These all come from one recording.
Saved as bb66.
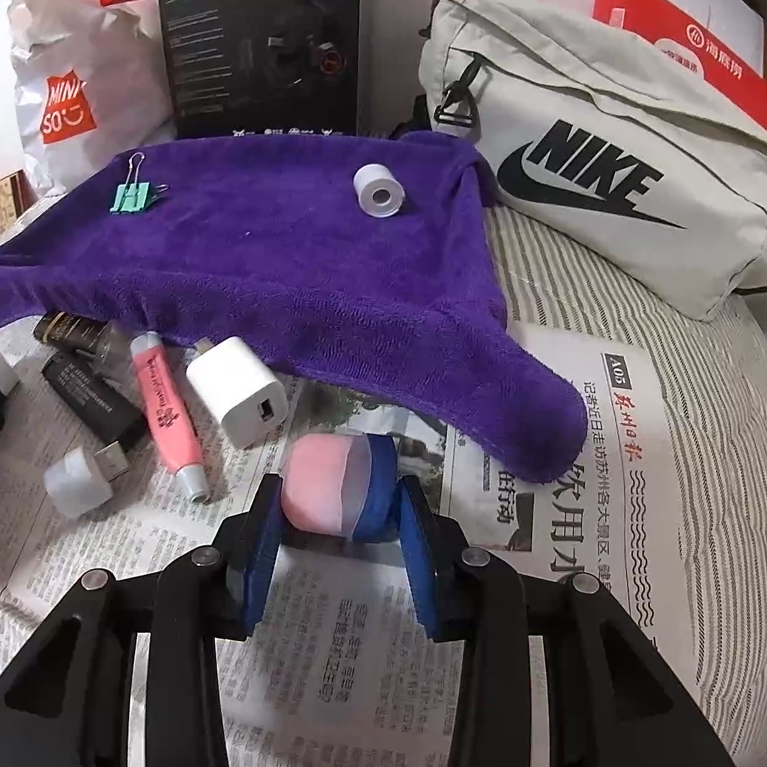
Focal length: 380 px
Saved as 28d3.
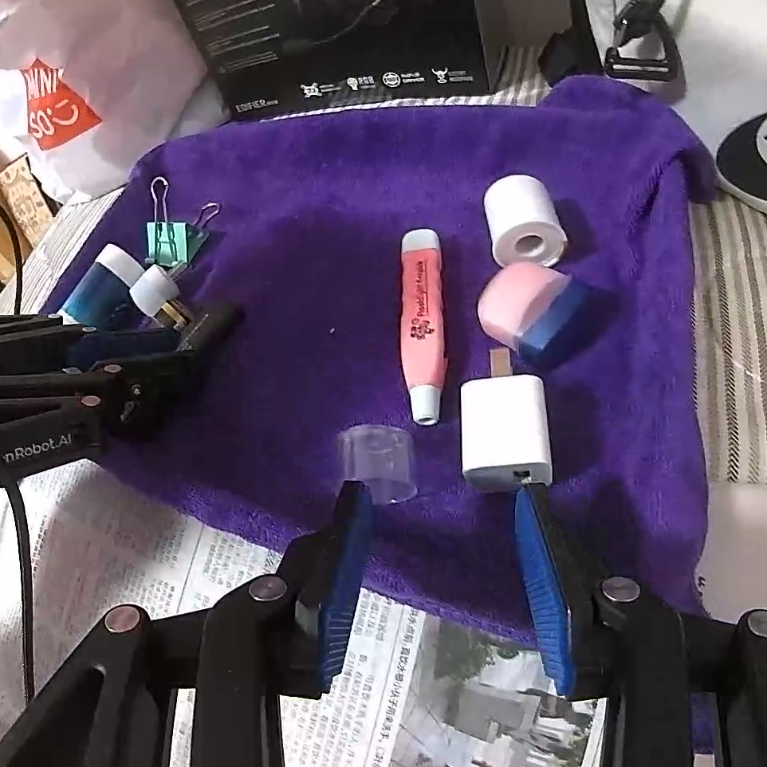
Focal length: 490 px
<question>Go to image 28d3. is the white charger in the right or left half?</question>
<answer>Right</answer>
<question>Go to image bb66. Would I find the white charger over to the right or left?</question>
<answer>Left</answer>
